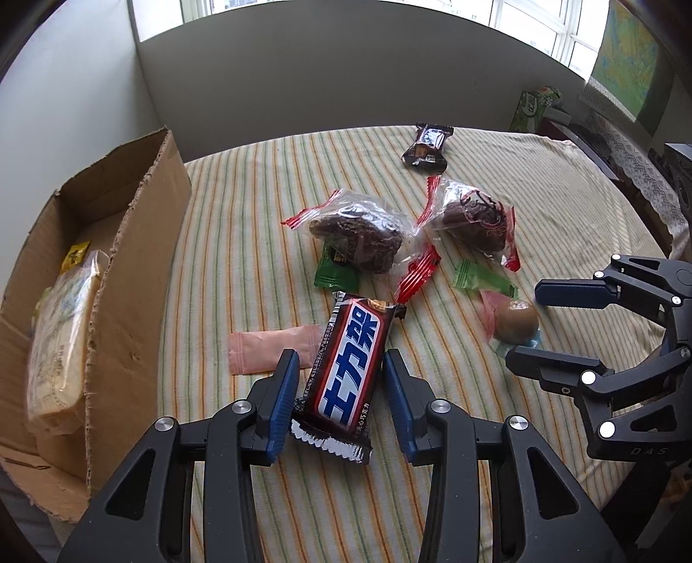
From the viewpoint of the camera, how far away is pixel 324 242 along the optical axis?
0.153 m

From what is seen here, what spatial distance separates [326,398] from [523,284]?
0.495 feet

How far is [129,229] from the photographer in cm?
9.9

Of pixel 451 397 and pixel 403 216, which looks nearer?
pixel 451 397

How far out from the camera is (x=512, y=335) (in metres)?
0.124

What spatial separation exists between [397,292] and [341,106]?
2.125 ft

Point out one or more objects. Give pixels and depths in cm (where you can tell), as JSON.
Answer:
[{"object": "pink sachet", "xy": [268, 353], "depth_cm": 12.9}, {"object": "open cardboard box", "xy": [130, 269], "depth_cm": 10.0}, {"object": "pale packet", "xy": [61, 338]}, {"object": "brown chocolate bar", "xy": [342, 390], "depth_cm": 10.1}]

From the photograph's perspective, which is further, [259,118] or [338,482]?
[259,118]

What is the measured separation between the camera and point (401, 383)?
0.303 feet

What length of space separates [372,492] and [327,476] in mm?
22

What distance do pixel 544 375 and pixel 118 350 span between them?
0.632 feet

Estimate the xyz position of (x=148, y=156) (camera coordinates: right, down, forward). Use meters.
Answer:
(-0.166, -0.112, 0.164)

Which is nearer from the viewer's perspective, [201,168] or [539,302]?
[539,302]

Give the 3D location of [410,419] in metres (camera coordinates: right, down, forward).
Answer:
(0.022, 0.041, 0.074)

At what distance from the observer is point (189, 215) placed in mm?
185

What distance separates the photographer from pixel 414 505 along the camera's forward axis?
89 millimetres

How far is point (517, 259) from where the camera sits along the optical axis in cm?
14.6

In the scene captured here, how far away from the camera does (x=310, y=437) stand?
9.3 cm
